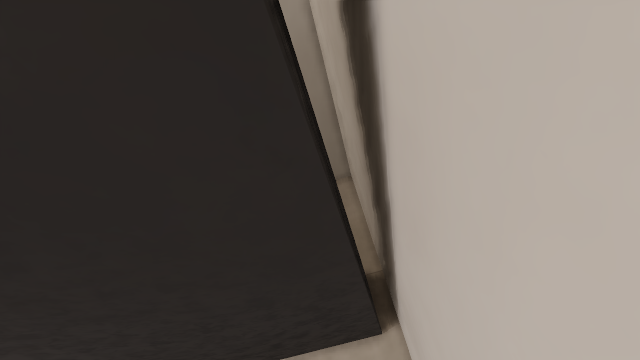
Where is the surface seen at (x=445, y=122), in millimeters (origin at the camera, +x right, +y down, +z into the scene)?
(72, -33, 167)

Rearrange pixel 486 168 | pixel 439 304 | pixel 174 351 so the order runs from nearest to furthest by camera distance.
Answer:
pixel 486 168 < pixel 439 304 < pixel 174 351

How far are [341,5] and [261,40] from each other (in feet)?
0.75

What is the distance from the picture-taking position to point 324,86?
1.21m

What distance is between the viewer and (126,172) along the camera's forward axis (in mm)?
290

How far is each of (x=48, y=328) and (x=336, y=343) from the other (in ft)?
3.02

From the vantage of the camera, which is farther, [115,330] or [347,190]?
[347,190]

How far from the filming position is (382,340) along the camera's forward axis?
1.17 m

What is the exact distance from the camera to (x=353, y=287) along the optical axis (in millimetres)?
680

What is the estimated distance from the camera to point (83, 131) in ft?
0.81

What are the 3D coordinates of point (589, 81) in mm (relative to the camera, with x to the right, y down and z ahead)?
(68, -25, 73)

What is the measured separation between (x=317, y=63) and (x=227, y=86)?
968 millimetres

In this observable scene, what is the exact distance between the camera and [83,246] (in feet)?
1.22

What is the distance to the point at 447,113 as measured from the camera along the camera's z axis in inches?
6.35

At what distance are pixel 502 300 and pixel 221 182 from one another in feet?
0.90

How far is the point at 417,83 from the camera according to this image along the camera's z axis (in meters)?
0.19

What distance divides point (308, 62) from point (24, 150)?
3.250ft

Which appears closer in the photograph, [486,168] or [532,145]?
[532,145]

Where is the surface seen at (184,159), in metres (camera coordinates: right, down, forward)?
(-0.135, -0.020, 0.291)

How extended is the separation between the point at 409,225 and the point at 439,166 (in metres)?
0.18

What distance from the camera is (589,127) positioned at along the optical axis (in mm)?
77

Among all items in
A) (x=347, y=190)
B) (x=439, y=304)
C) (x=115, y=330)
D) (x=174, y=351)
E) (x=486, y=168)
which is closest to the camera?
(x=486, y=168)
